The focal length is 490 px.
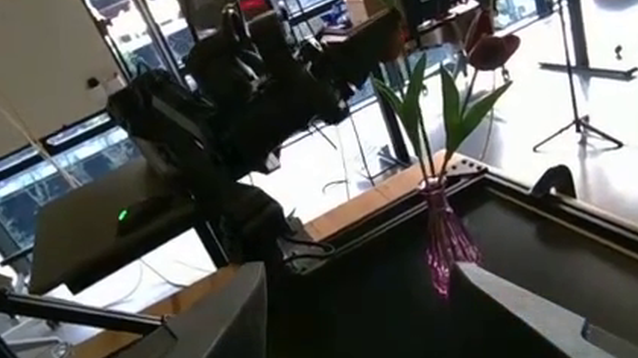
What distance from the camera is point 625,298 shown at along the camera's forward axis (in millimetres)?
508

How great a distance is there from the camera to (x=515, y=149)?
273.0 centimetres

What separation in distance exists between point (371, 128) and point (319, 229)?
8.648ft

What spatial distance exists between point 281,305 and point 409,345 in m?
0.22

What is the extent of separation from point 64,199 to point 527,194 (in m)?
1.22

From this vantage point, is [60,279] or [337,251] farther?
[60,279]

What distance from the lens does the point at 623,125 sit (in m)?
2.54

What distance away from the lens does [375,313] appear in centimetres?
63.1

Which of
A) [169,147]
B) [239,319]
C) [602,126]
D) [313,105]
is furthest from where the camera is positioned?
[602,126]

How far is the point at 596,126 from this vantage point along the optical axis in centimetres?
263.8

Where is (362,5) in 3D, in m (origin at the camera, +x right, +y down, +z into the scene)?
(0.213, -0.853, 2.457)

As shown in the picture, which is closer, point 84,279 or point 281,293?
point 281,293

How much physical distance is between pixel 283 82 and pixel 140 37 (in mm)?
3221

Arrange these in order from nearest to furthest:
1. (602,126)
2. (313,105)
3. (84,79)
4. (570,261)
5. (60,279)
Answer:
(313,105) → (570,261) → (60,279) → (602,126) → (84,79)

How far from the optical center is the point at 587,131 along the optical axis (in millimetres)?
2621

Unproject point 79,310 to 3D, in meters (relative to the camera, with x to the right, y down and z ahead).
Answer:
(-0.309, 0.170, 0.630)

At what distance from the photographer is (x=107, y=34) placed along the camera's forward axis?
3.10 m

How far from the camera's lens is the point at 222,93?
521 millimetres

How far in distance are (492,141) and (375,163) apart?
70.6 cm

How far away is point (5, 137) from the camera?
298.0 cm

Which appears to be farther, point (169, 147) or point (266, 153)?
point (169, 147)

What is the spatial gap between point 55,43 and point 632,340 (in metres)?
3.31

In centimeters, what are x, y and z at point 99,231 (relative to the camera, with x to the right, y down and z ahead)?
(-47.4, 11.4, 106.1)
